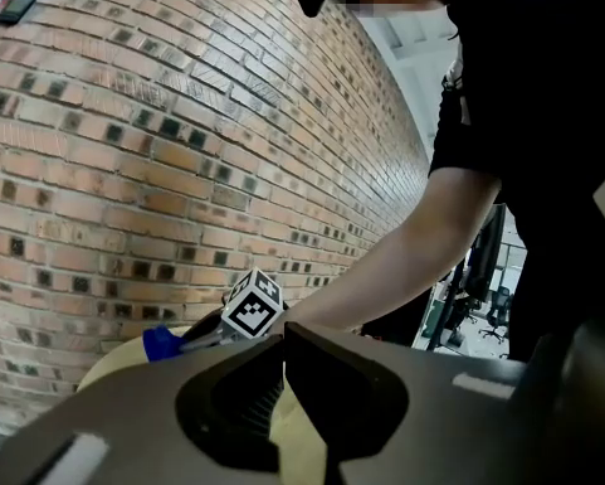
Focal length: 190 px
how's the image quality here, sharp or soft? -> Somewhat soft, with wide-angle distortion
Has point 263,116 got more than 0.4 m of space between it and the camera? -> Yep
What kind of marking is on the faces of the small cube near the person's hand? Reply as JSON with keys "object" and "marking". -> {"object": "cube", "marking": "black and white square fiducial-style pattern"}
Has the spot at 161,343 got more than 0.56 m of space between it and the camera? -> Nope
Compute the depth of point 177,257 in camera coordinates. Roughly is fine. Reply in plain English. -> About 0.44 m from the camera.
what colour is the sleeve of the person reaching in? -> The sleeve is black.
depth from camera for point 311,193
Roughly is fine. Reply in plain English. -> Estimated at 0.76 m.
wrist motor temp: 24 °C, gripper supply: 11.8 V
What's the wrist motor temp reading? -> 24 °C
